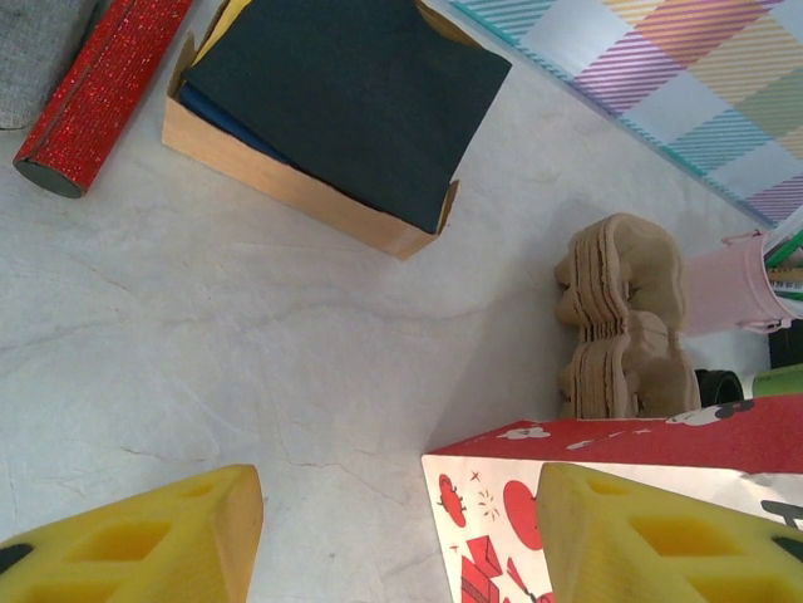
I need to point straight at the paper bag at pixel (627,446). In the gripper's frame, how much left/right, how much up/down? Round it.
11 cm right, then 10 cm down
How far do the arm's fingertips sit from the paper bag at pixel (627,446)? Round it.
19 cm
